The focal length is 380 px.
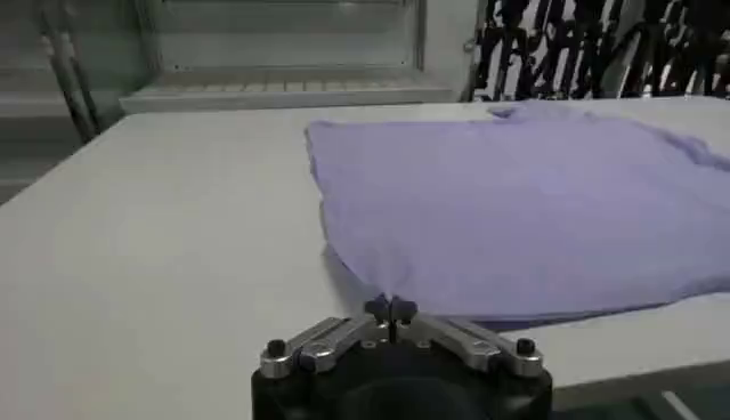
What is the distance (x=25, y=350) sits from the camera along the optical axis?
0.736 feet

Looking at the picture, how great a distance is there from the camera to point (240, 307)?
0.848ft

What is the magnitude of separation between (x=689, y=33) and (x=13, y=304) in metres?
1.836

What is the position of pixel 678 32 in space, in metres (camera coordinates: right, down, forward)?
(1.100, -0.642, 1.320)

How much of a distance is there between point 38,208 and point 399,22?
1245 mm

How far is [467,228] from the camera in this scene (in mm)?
344

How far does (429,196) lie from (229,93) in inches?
33.52

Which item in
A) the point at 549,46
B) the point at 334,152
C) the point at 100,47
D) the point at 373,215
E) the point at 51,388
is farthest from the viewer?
the point at 549,46

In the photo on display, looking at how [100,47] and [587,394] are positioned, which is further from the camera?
[100,47]

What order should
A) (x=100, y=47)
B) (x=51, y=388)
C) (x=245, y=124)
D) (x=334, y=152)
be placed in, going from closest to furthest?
(x=51, y=388)
(x=334, y=152)
(x=245, y=124)
(x=100, y=47)

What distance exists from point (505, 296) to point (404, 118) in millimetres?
430

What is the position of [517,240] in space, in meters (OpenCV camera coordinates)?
(0.133, 0.022, 0.329)

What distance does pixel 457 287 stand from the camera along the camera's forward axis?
0.278 metres

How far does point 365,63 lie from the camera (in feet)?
4.475

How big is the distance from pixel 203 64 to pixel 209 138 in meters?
0.898

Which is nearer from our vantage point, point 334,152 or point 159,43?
point 334,152

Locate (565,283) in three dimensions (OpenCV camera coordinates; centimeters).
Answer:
(15.1, 5.2, 28.3)

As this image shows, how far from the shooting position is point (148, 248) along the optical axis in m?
0.314

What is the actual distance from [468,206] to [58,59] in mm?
942

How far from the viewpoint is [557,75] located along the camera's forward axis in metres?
1.299

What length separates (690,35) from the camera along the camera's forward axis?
128.8 cm

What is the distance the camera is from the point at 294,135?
1.831 ft

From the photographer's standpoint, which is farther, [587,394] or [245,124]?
[245,124]
